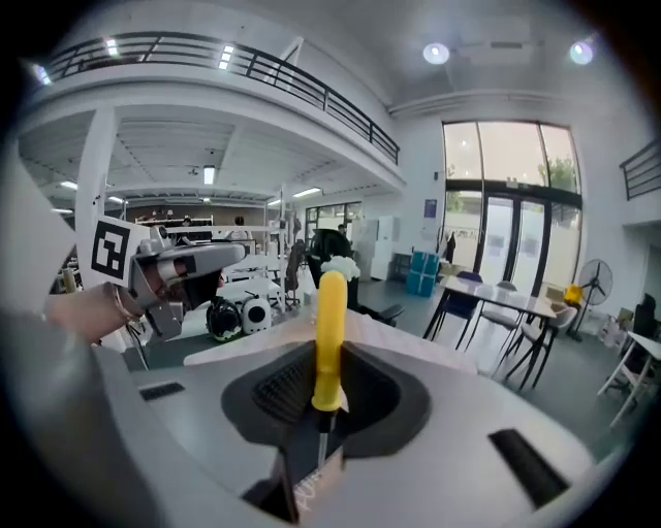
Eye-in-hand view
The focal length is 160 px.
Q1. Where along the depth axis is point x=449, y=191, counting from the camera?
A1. about 3.10 metres

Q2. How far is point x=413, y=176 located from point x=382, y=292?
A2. about 3.08 metres

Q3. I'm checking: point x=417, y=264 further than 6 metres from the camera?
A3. no

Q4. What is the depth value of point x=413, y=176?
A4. about 3.48 metres

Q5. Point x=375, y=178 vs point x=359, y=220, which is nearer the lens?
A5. point x=375, y=178

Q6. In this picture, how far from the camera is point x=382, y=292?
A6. about 3.26 metres

